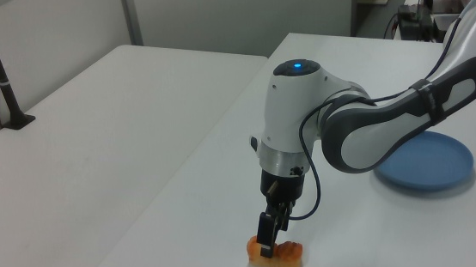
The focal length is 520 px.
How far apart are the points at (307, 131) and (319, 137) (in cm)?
3.6
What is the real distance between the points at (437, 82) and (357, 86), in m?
0.138
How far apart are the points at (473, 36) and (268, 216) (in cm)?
41.4
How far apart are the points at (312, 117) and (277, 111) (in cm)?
5.6
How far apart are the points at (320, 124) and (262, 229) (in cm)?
20.5
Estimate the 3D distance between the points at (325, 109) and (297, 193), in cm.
16.3
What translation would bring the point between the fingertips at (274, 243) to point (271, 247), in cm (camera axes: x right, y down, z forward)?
-0.6, 0.0, -5.6
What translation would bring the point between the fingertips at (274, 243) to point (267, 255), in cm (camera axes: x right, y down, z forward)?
-1.4, 1.4, -5.3
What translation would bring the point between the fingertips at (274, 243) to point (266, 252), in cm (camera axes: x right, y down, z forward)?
-1.5, 0.9, -5.6
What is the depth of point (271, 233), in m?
0.879
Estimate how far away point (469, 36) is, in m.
0.743
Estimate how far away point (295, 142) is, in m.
0.821
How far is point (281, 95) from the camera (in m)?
0.784
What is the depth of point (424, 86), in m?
0.729
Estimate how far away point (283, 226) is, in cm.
100.5
